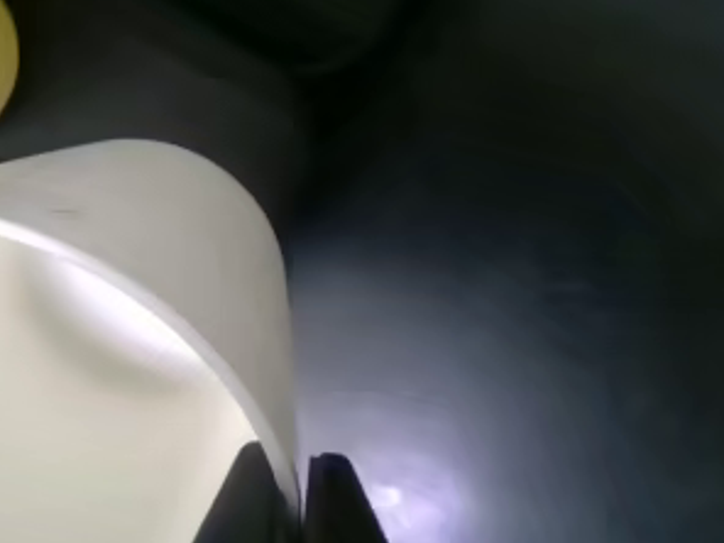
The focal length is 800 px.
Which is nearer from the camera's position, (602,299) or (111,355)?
(111,355)

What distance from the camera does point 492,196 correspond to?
223 millimetres

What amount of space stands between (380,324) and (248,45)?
0.288 ft

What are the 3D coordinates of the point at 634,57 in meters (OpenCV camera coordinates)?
(0.071, -0.057, 0.214)

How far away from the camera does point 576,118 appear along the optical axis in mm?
218

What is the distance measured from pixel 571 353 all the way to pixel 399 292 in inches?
1.92

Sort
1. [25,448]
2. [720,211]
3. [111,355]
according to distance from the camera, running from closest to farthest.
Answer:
[25,448] < [111,355] < [720,211]

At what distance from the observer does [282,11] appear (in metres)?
0.222

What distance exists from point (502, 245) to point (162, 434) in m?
0.115

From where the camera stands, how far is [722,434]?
22.4 centimetres

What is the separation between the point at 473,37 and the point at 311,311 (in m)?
0.088

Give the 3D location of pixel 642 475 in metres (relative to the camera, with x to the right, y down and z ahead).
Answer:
(0.075, 0.055, 0.228)

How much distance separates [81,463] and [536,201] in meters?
0.139

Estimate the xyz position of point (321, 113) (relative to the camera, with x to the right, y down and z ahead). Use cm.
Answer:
(-1.2, -4.5, 22.4)

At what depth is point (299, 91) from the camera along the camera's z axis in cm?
22.4

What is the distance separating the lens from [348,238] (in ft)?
0.748

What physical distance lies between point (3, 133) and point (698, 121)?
19.8cm

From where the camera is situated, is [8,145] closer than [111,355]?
No

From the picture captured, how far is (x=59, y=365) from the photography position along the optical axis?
14.5 cm

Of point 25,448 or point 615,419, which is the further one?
point 615,419

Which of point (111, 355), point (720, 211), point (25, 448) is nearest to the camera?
point (25, 448)

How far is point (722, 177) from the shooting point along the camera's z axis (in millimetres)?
216

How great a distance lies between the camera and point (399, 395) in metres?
0.232
